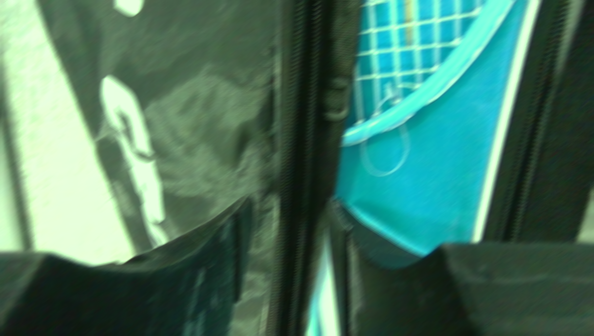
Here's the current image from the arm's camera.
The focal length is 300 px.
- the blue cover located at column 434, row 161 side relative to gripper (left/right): right
